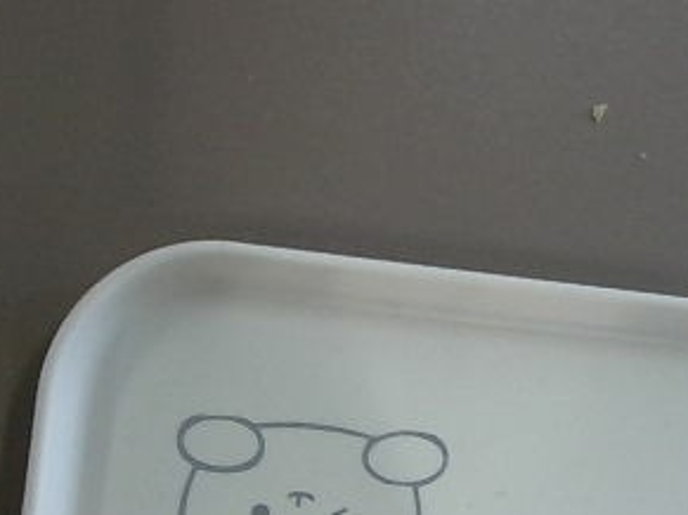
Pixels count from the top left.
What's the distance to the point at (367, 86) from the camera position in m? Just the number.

0.254

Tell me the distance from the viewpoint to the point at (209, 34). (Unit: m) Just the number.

0.247

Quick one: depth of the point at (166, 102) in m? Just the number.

0.243

